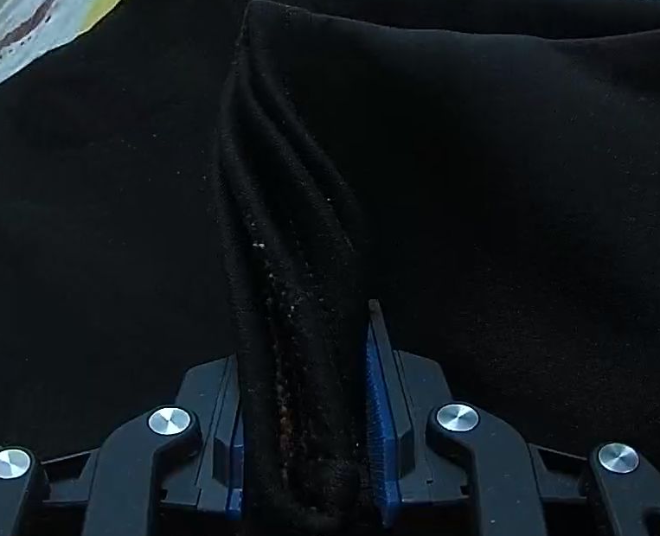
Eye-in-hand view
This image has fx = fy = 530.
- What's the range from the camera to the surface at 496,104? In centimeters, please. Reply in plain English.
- The surface at 496,104 has a depth from the camera of 11.4 centimeters.
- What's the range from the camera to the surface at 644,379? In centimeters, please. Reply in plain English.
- The surface at 644,379 has a depth from the camera of 9.7 centimeters.
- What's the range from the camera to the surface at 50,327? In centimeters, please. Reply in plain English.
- The surface at 50,327 has a depth from the camera of 20.9 centimeters.
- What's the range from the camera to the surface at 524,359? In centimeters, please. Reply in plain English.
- The surface at 524,359 has a depth from the camera of 11.2 centimeters.
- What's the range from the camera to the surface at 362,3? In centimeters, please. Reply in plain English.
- The surface at 362,3 has a depth from the camera of 15.6 centimeters.
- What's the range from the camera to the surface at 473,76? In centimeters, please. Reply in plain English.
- The surface at 473,76 has a depth from the camera of 11.6 centimeters.
